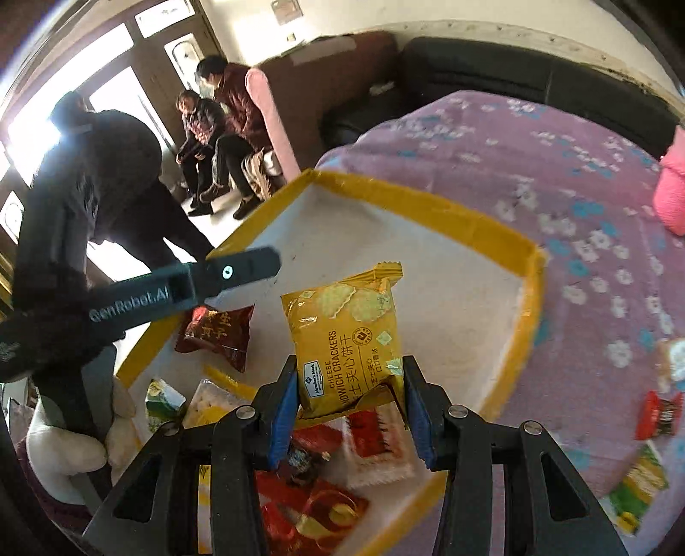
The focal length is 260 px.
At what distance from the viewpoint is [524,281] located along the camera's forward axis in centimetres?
15.1

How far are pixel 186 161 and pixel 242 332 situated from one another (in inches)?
97.71

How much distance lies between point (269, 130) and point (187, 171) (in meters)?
1.37

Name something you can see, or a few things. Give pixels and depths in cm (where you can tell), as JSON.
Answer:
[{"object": "red snack", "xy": [657, 415]}, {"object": "green packet", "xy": [638, 483]}, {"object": "yellow cheese cracker packet", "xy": [347, 334], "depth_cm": 9.8}]

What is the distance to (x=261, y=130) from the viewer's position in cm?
128.0

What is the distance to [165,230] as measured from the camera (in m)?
0.99

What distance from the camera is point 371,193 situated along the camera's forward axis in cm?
21.4

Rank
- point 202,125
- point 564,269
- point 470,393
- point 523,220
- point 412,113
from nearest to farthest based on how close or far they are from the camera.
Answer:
point 470,393
point 564,269
point 523,220
point 412,113
point 202,125

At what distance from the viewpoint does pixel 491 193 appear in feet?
0.68

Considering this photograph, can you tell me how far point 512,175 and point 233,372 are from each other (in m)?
0.30

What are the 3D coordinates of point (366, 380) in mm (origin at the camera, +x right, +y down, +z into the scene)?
(6, 32, 94)

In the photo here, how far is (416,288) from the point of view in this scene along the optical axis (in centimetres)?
18.6

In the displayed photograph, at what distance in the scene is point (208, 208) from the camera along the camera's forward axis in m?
1.88

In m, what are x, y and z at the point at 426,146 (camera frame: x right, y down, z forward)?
(0.095, -0.183, 0.278)

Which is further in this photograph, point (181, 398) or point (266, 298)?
point (266, 298)

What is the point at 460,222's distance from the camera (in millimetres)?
173

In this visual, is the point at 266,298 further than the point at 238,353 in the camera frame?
Yes

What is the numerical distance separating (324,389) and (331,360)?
0.01 meters
